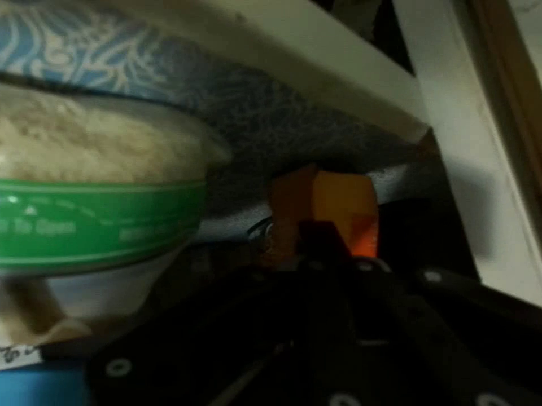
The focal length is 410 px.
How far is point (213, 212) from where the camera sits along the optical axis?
25.0 cm

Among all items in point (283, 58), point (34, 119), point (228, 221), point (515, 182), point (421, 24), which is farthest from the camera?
point (228, 221)

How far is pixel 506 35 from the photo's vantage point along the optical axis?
0.506 ft

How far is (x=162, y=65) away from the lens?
0.312ft

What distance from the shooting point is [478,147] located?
169 millimetres

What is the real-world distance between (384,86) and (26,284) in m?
0.12

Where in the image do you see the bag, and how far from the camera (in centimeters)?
(345,197), 18.0 centimeters

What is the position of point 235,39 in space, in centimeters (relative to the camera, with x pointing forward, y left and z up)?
(9.3, 0.8, 3.7)

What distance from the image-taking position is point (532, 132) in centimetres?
15.2

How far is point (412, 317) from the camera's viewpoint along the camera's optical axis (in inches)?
3.89

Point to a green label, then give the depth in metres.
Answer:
(38, 220), 0.080 metres

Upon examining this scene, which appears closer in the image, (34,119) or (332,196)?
(34,119)

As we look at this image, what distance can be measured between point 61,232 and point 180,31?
4.9 cm

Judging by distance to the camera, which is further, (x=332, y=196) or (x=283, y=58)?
(x=332, y=196)

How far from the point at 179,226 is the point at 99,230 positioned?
0.088 ft

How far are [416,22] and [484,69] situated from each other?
0.04 meters

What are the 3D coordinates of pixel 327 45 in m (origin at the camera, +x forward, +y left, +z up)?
(0.119, -0.016, 0.045)

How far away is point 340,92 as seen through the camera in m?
0.13

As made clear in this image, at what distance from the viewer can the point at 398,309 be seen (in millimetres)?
101
